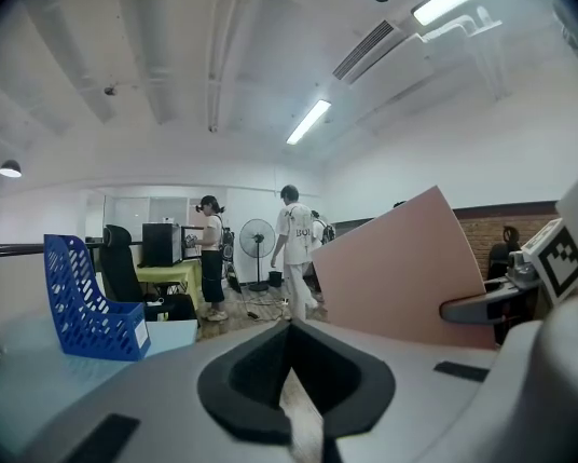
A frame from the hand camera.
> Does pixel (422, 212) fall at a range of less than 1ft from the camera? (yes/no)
yes
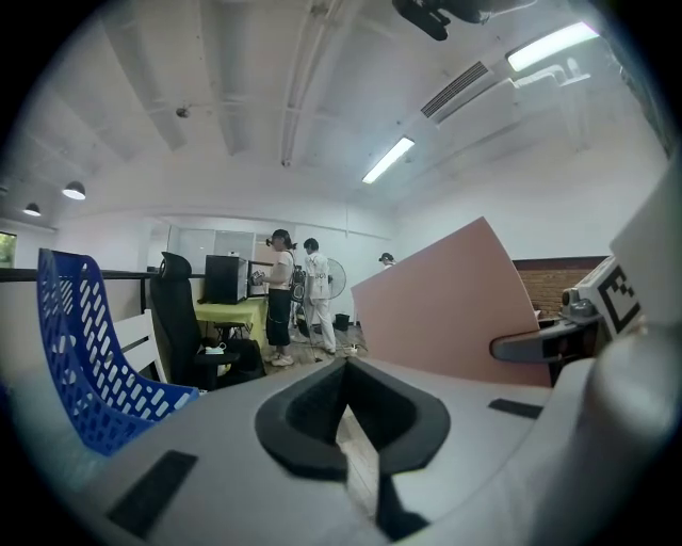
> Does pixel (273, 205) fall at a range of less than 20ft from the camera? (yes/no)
yes
